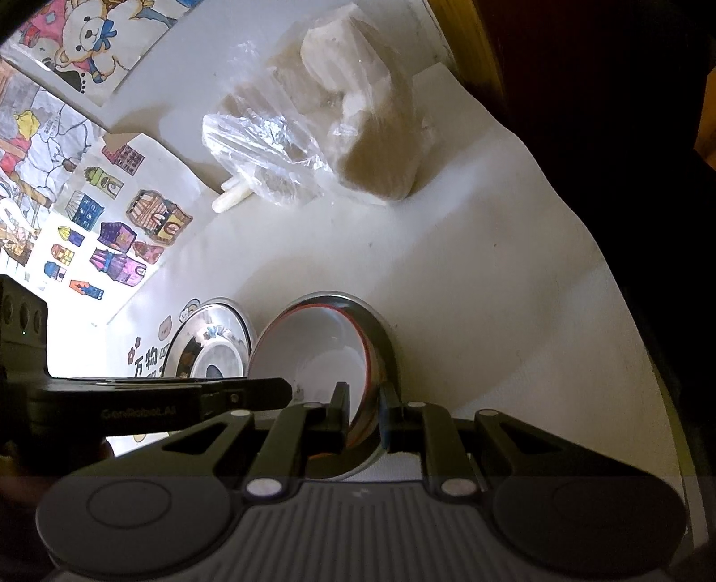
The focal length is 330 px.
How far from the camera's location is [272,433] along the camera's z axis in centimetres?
7.7

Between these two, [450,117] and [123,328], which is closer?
[450,117]

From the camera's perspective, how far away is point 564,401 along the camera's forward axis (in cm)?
17.4

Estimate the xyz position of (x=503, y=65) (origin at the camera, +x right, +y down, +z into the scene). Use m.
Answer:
(0.129, -0.223, 0.219)

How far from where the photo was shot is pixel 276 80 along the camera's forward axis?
0.224m

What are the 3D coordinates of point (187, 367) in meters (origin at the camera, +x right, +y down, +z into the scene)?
(-0.206, 0.068, 0.348)

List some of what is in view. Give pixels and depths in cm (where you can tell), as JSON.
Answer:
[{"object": "steel bowl", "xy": [373, 340]}, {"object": "white bowl", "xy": [313, 353], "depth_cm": 18.7}]

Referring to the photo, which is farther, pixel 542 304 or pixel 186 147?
pixel 186 147

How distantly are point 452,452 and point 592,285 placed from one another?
18.5cm

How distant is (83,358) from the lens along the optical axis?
65.8 centimetres

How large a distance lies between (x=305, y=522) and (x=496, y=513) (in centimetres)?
3.2

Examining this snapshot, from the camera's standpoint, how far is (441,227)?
0.851 feet

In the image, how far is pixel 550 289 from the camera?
0.200m

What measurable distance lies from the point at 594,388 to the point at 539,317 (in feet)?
0.202

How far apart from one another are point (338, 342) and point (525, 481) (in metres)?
0.136

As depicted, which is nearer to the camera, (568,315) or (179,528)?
(179,528)

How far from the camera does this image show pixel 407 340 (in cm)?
24.4

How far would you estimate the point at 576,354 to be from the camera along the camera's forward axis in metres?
0.179
